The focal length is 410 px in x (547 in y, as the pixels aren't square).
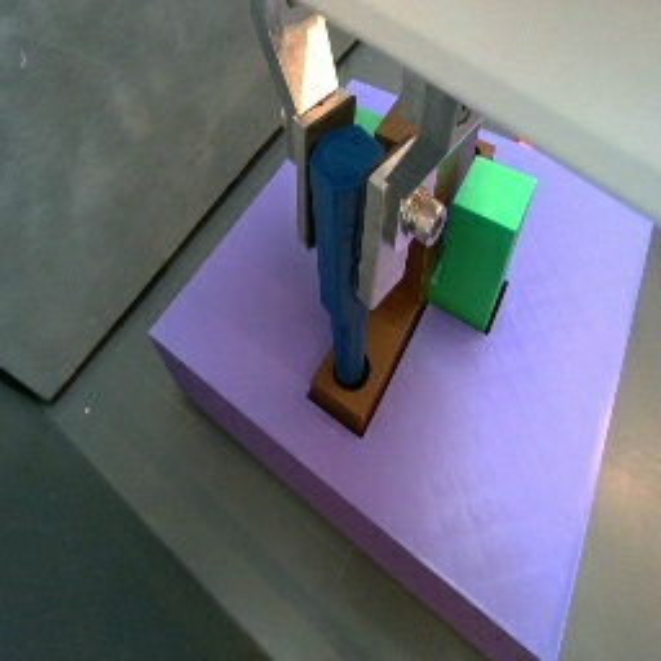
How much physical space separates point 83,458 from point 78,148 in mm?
169

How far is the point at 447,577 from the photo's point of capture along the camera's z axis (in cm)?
16.8

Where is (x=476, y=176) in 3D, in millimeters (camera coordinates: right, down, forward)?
(74, -56, 193)

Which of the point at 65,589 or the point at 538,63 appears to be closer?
the point at 538,63

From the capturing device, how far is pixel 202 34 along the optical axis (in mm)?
355

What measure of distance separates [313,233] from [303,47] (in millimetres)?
47

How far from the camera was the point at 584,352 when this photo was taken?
209mm

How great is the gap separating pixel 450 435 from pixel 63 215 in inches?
11.17

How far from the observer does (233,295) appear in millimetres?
245

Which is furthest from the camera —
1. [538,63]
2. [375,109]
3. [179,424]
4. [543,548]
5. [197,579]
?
[375,109]

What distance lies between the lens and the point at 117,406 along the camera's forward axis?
0.919 ft

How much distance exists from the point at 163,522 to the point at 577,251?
0.904ft

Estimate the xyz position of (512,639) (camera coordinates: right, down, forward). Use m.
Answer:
(0.075, 0.091, 0.158)

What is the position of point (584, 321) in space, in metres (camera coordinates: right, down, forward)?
(0.142, -0.005, 0.218)

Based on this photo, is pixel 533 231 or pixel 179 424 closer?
pixel 533 231

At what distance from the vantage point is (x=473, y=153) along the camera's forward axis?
20.0 cm

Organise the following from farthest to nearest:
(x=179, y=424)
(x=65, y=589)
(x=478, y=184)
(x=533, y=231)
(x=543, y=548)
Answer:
(x=179, y=424), (x=533, y=231), (x=478, y=184), (x=543, y=548), (x=65, y=589)

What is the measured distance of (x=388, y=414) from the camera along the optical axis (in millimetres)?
203

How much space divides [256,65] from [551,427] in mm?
344

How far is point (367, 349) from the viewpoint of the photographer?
0.209 m

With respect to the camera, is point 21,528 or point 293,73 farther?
point 21,528

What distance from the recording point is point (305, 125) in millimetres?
126

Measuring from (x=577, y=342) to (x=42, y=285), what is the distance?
0.338m
